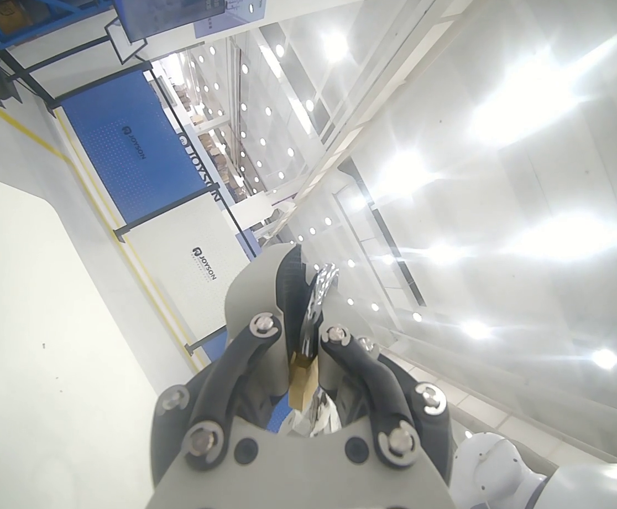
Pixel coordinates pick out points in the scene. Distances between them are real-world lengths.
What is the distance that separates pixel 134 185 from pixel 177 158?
0.563m

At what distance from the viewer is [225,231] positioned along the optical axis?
298.1 cm

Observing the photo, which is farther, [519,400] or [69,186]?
[519,400]

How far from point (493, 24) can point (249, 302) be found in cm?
393.6

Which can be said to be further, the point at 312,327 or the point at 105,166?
the point at 105,166

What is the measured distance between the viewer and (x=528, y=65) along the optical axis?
2511 millimetres

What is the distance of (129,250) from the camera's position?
2761mm

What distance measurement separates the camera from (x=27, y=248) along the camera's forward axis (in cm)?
39.0

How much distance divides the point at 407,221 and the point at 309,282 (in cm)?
505.9

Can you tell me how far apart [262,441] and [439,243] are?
4.938 meters

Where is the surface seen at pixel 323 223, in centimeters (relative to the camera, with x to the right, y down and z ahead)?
(39.6, -82.0, 717.3)

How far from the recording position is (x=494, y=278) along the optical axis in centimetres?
389.5

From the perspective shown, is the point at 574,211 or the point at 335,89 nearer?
the point at 574,211

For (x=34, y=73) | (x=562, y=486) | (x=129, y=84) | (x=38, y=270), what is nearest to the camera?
(x=562, y=486)

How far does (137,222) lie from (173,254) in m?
0.510

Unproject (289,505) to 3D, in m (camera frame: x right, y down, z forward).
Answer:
(-0.004, 0.050, 0.048)

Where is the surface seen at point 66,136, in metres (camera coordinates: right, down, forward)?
(-2.682, -1.313, 2.824)

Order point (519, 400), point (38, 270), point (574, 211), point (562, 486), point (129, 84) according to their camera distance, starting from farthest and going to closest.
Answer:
point (519, 400) → point (129, 84) → point (574, 211) → point (38, 270) → point (562, 486)

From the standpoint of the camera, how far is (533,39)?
2376 mm

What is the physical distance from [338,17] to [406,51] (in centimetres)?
135.2

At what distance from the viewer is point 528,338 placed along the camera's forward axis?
382.2 centimetres

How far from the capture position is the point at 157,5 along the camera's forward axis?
68.63 inches

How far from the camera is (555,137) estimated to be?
2.606 meters
